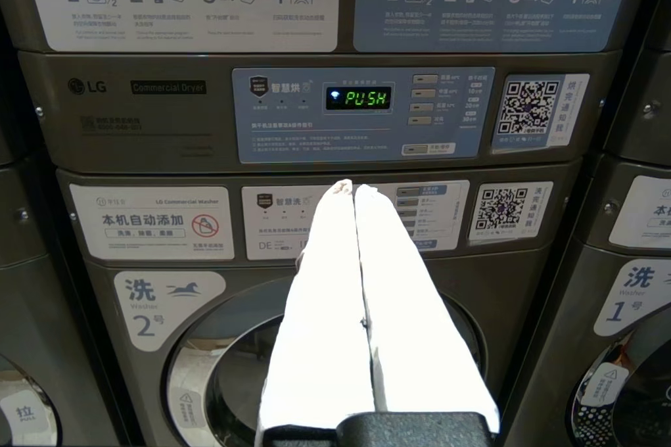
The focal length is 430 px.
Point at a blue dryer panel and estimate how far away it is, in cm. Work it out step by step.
Location: (353, 113)
Endpoints: (235, 115), (485, 114)
Apparent size = √((485 − 235)² + (115 − 114)²) = 250 px
Actual size ≈ 28.0 cm
Depth = focal length × actual size / apparent size = 430 × 28.0 / 250 = 48.2 cm
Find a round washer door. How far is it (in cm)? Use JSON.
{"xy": [234, 374], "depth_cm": 69.3}
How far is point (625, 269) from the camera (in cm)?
61.2
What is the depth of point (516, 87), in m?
0.482
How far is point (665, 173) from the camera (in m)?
0.538
